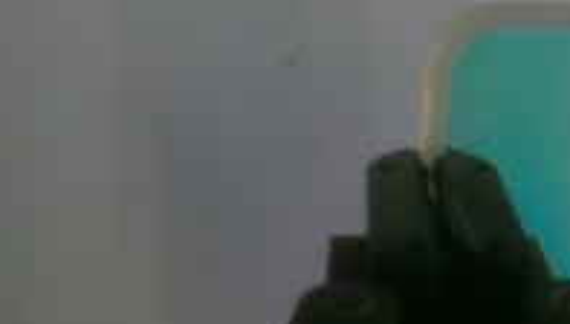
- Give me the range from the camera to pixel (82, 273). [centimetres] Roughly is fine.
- around 15 centimetres
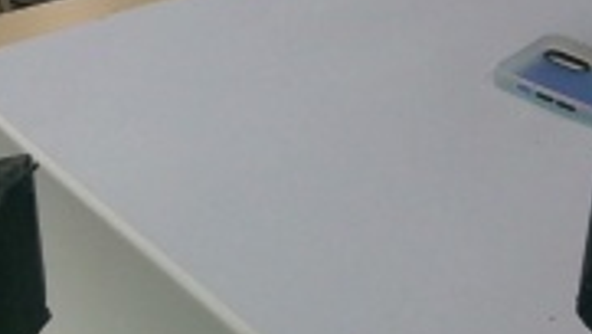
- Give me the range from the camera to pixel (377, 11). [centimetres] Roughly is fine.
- around 52 centimetres
